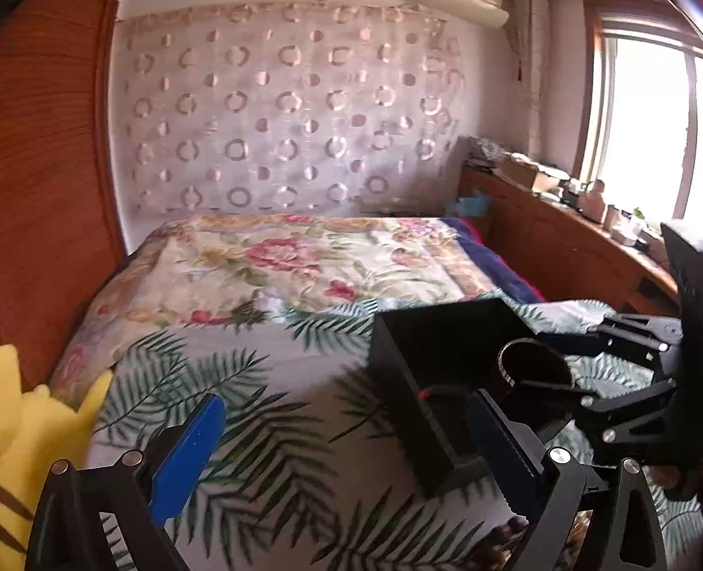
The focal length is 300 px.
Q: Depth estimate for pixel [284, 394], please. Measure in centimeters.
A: Depth: 21 cm.
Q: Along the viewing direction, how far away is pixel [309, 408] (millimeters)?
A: Roughly 205 mm from the viewpoint.
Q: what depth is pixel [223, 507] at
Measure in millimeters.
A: It's 131 mm away.
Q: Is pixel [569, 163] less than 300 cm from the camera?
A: yes
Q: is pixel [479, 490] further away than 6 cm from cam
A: yes
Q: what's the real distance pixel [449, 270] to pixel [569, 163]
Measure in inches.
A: Just about 56 in.
